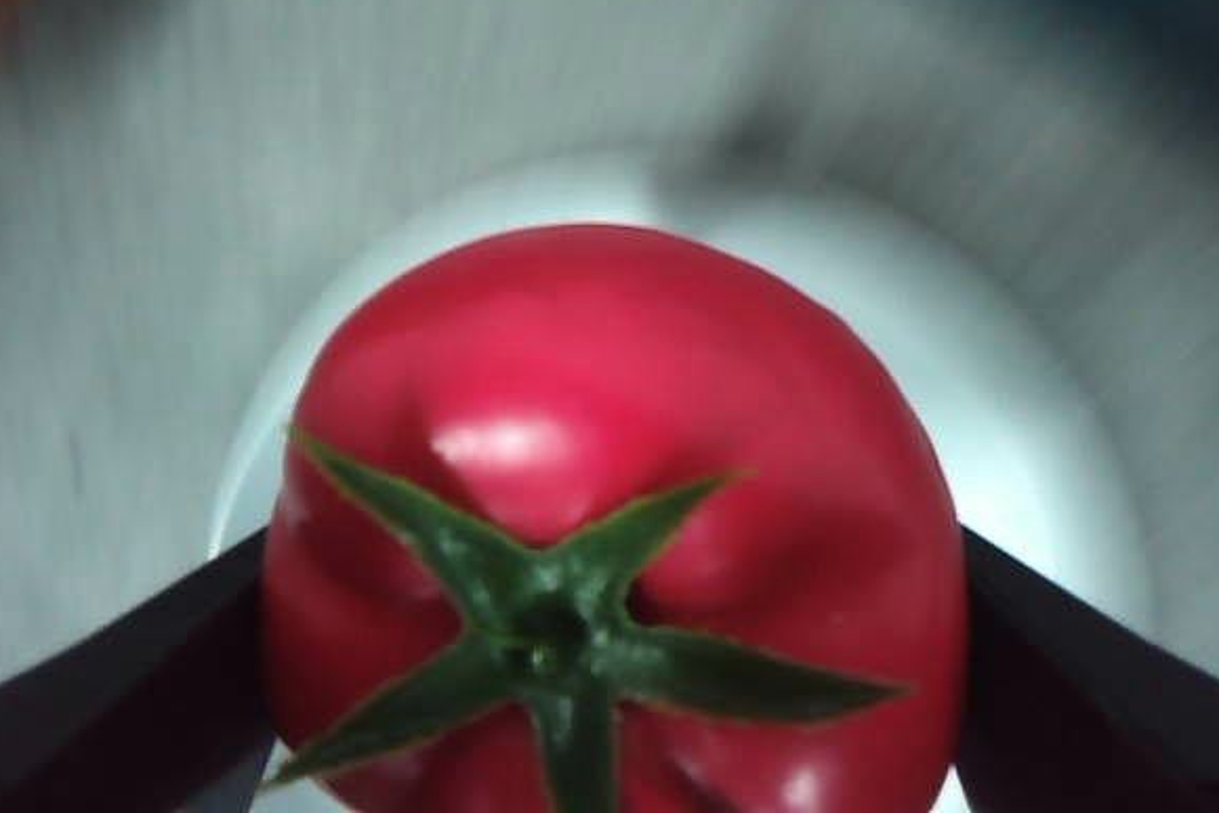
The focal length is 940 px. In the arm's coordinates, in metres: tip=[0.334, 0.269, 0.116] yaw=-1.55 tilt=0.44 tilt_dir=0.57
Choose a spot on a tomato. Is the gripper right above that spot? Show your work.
Tomato: pixel (612, 498)
Spot straight below the gripper: (614, 533)
Gap right in the image: about 0.010 m
Gap up in the image: about 0.014 m
Image right, in the arm's axes = (cos(yaw), sin(yaw)) = (cos(-1.55), sin(-1.55)) = (0.021, -1.000)
Image up, in the arm's axes = (-sin(yaw), cos(yaw)) = (1.000, 0.021)
Move = gap right * image right + gap up * image up = 0.010 * (0.021, -1.000) + 0.014 * (1.000, 0.021) = (0.014, -0.010) m
Goal = tip + move = (0.334, 0.269) + (0.014, -0.010) = (0.348, 0.259) m
Length of the move = sqrt(0.014^2 + (-0.010)^2) = 0.017 m
Lined up (within 0.02 m)? 0.017 < 0.02, so yes
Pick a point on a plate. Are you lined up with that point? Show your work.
Plate: pixel (1056, 412)
Spot straight below the gripper: (614, 533)
Gap right in the image: about 0.069 m
Gap up in the image: about 0.010 m
Image right, in the arm's axes = (cos(yaw), sin(yaw)) = (cos(-1.55), sin(-1.55)) = (0.021, -1.000)
Image up, in the arm's axes = (-sin(yaw), cos(yaw)) = (1.000, 0.021)
Move = gap right * image right + gap up * image up = 0.069 * (0.021, -1.000) + 0.010 * (1.000, 0.021) = (0.011, -0.069) m
Goal = tip + move = (0.334, 0.269) + (0.011, -0.069) = (0.345, 0.200) m
Length of the move = sqrt(0.011^2 + (-0.069)^2) = 0.070 m
Lined up (within 0.02 m)? 0.070 >= 0.02, so no
